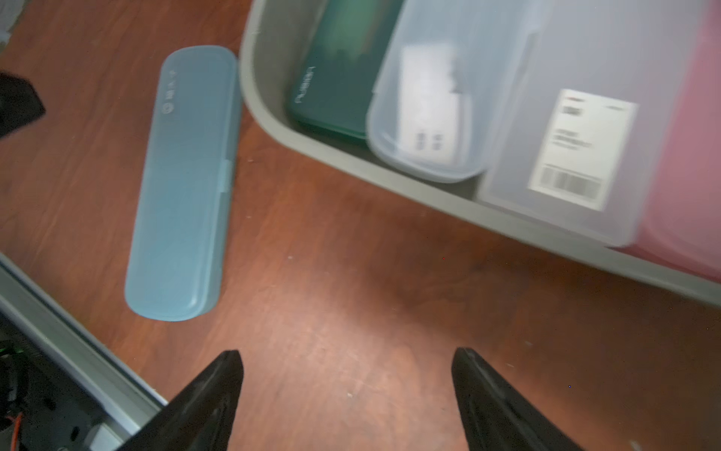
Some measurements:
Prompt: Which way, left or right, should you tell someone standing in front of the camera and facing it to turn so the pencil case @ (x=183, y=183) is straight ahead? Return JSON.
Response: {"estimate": "right"}

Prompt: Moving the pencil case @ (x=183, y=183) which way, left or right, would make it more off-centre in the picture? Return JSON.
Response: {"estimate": "left"}

